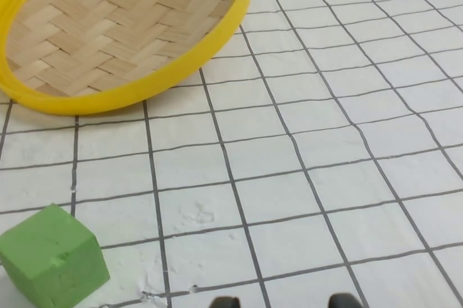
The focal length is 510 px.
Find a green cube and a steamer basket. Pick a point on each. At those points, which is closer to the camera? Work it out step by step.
Green cube: pixel (47, 250), depth ≈ 23.2 cm
Steamer basket: pixel (87, 49), depth ≈ 40.1 cm
Comparison: 23.2 < 40.1
Answer: green cube
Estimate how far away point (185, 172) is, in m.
0.327
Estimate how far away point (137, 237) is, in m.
0.286
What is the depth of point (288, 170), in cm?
33.0
